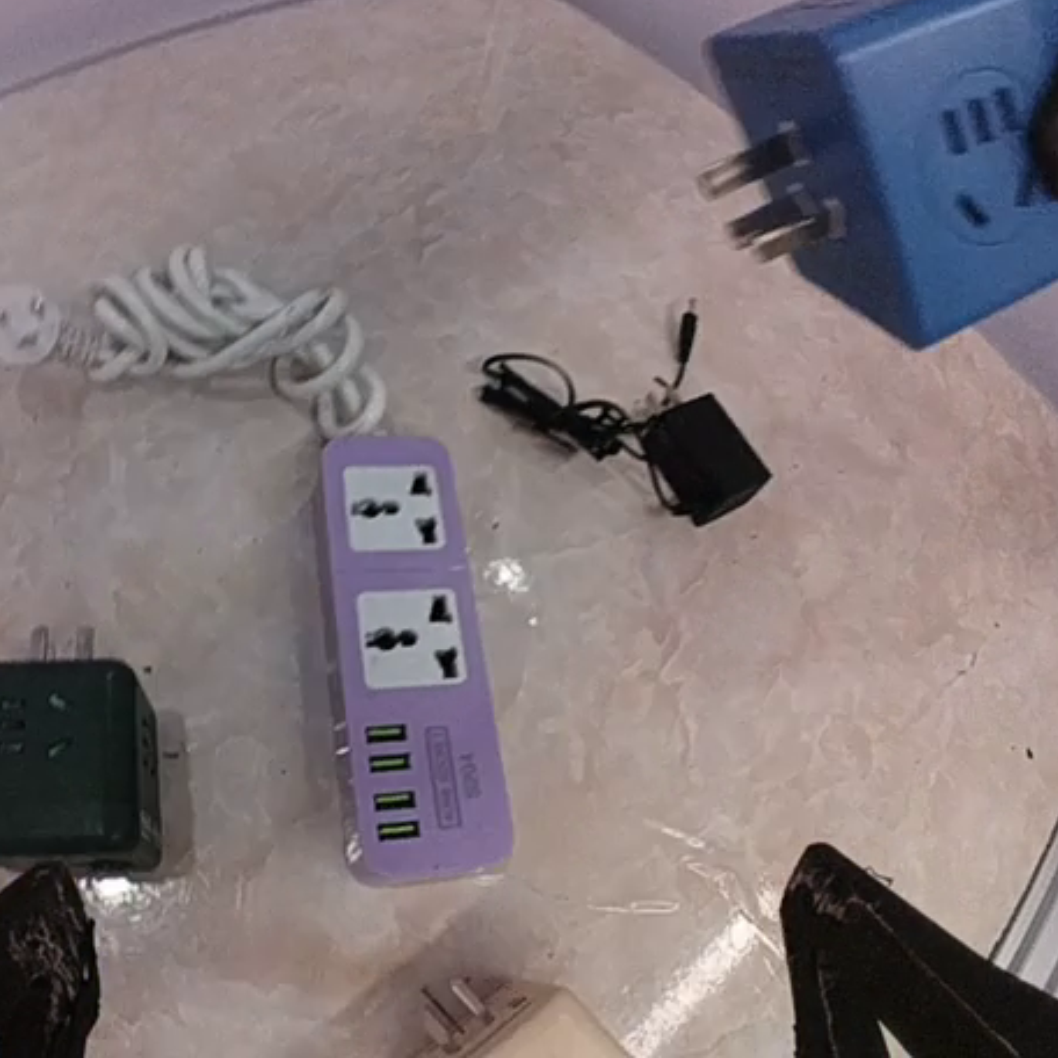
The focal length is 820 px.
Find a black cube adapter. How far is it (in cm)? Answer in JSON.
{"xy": [706, 460], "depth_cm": 33.8}
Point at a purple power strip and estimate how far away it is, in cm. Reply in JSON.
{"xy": [411, 692], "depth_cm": 26.0}
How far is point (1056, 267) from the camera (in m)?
0.114
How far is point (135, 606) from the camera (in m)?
0.290
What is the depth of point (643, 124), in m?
0.510
